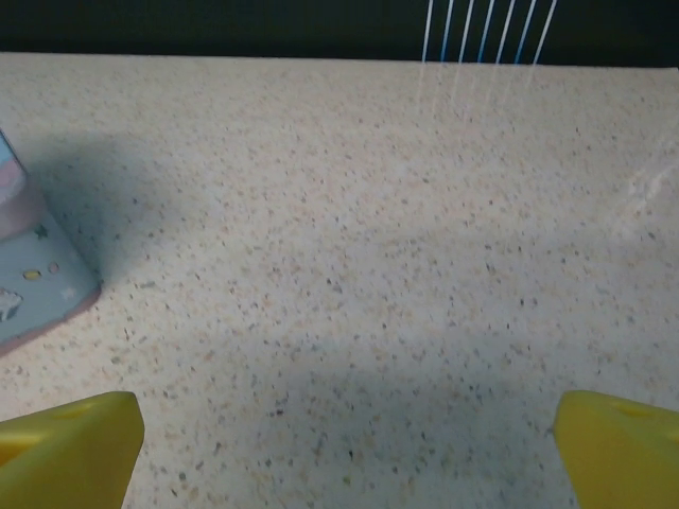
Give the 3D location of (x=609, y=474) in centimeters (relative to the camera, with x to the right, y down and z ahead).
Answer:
(5.0, 4.0, 7.6)

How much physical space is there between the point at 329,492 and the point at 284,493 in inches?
0.66

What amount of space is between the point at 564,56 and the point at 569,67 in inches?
1.11

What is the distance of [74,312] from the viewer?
207mm

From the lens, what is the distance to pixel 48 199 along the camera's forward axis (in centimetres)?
26.9

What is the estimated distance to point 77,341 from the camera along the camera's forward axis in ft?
0.651

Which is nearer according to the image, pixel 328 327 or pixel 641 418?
pixel 641 418

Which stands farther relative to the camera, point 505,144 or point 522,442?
point 505,144

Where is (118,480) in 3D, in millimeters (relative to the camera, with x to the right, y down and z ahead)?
(-47, 47, 86)

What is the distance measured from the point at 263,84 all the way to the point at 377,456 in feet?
1.072

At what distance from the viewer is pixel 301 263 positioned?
0.757ft

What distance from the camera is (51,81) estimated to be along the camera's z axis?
382mm

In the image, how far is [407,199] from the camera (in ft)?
0.869

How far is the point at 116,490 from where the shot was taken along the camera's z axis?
8.6cm

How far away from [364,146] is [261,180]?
0.081m

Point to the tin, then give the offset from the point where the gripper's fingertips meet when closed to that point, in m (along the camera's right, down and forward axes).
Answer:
[31, 265], offset (-0.136, -0.032, 0.086)

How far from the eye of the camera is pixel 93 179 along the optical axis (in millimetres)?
282

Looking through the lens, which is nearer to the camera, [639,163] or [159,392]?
[159,392]
